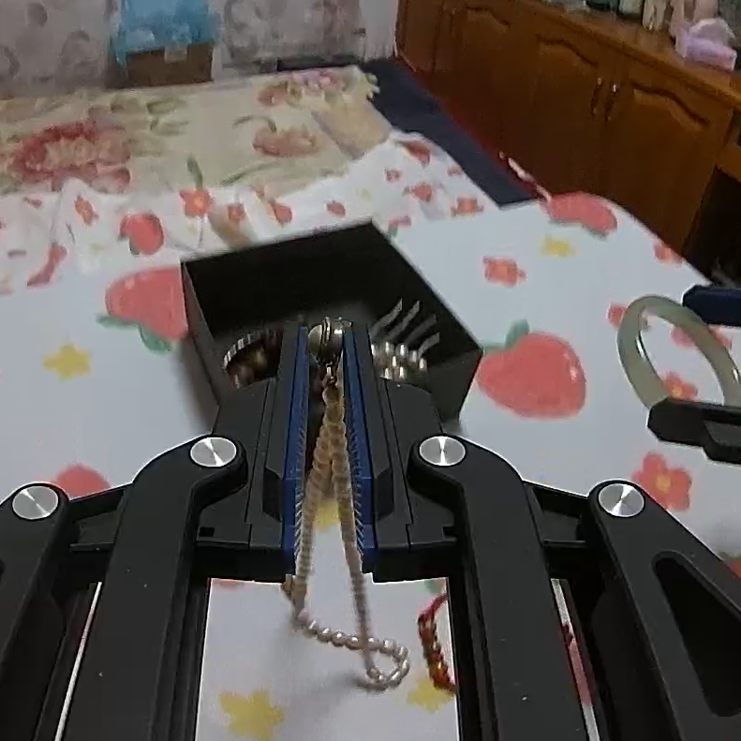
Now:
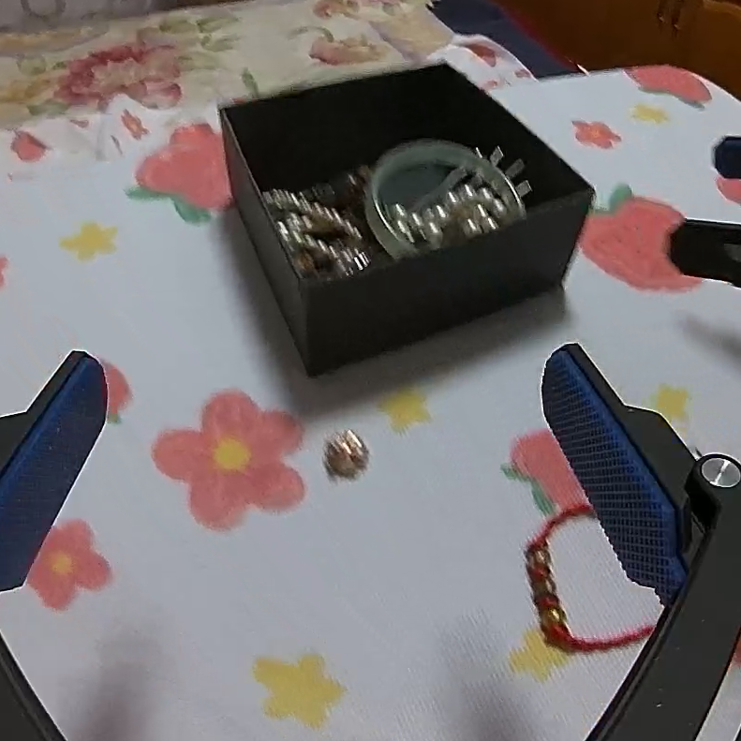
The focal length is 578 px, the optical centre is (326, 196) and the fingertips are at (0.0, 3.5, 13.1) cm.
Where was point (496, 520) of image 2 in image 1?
[396, 599]
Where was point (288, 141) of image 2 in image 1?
[235, 288]
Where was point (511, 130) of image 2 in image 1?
[425, 293]
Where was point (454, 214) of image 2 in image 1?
[374, 364]
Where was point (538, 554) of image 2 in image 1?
[427, 623]
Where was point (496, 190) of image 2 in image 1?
[410, 346]
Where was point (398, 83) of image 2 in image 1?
[332, 240]
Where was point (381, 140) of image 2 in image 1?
[316, 287]
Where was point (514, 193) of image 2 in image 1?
[423, 352]
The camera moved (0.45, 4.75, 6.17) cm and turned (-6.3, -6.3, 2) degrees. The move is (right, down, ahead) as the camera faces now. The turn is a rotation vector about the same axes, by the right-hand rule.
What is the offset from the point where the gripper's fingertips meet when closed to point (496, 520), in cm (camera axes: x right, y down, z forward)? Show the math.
Match in image 1: (396, 599)
Lens distortion: too large to triangulate
Estimated depth ≈ 17.0 cm
Right of the camera ≈ 5.8 cm
Down from the camera ≈ 11.2 cm
Offset = (right, down, depth) − fingertips = (5.8, 11.2, 17.0) − (0.0, 3.5, 13.1) = (5.8, 7.7, 3.9) cm
If I closed now, would that point be between the fingertips? no
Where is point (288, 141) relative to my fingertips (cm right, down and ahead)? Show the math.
Match in image 1: (235, 288)
Lens distortion: small
With the camera's turn undone = (235, 288) rotated by (6.3, 6.3, -2) degrees = (302, 225)
Parallax in y = 225 − 141 = 84 px
Pixels from centre = 225 − 196 = 29 px
Depth = (focal length × move down − pixels from centre × move ahead) / parallax = (578 × 4.75 − 29 × 6.17) / 84 = (2745.5 − 178.93) / 84 = 2566.57 / 84 = 30.6 cm
Right of the camera = (x − centre x) × depth / focal length = (288 − 326) × 30.6 / 578 = -2.0 cm
Down from the camera = (y − centre y) × depth / focal length = (141 − 196) × 30.6 / 578 = -2.9 cm
Offset = (right, down, depth) − fingertips = (-2.0, -2.9, 30.6) − (0.0, 3.5, 13.1) = (-2.0, -6.4, 17.5) cm
If I closed now, would that point be between the fingertips? no
